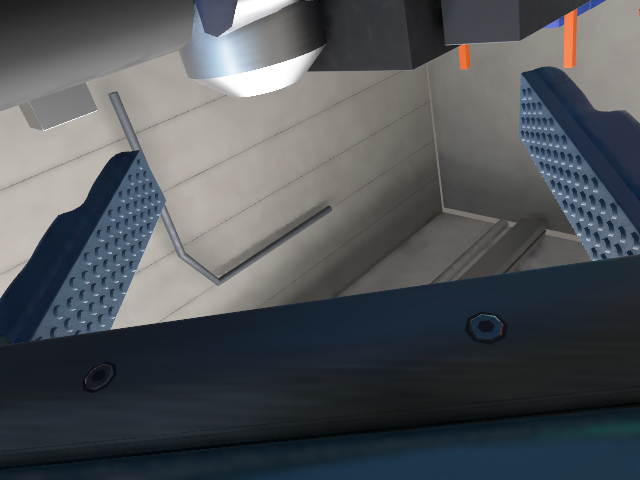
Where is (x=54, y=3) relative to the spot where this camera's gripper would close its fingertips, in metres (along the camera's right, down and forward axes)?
(-0.276, -0.215, 0.367)

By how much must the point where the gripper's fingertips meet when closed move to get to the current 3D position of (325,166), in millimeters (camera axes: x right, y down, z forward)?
(49, -651, 4485)

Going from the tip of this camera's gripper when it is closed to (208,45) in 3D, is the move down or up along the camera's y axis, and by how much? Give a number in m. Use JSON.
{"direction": "up", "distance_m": 0.271}

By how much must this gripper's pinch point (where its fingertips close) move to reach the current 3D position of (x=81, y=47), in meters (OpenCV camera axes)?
(-0.266, -0.184, 0.406)

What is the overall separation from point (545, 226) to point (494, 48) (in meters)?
1.931

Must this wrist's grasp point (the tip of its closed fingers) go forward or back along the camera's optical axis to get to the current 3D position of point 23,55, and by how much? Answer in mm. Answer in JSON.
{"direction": "forward", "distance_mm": 367}

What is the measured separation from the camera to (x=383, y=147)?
513.7 centimetres

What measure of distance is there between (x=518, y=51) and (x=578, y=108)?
16.922 feet

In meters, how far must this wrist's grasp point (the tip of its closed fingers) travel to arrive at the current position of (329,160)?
4.552

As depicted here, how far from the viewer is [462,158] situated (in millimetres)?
5692

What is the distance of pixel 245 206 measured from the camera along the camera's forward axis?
4.116 metres

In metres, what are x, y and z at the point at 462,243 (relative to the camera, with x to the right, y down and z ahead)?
(1.563, 0.038, 5.493)

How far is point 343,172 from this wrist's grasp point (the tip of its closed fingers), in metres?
4.713

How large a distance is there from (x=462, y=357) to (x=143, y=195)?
4.67 inches

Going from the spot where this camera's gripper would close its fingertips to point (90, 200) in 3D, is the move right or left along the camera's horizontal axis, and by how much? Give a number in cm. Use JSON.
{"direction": "left", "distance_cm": 6.3}

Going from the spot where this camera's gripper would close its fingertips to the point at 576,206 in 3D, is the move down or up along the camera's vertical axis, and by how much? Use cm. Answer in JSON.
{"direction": "down", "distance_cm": 2.2}

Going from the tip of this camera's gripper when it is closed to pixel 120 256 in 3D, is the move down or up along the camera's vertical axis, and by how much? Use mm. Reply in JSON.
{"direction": "down", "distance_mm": 34}

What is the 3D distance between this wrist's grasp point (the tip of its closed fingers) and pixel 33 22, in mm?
504

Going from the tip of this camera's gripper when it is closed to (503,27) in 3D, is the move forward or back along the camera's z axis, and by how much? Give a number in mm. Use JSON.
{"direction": "forward", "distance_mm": 542}

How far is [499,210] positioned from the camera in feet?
18.652
